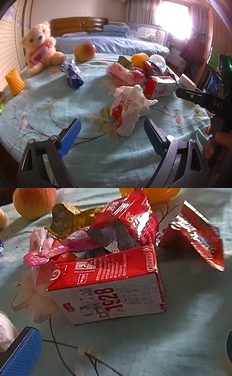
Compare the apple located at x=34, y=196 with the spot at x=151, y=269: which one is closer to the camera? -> spot at x=151, y=269
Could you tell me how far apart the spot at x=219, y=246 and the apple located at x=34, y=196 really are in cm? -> 33.1
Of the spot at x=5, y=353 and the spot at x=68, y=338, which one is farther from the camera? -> spot at x=68, y=338
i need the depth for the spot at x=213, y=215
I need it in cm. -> 24.5
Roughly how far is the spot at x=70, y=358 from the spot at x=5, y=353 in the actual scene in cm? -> 9.1
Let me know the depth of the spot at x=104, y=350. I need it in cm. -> 16.6
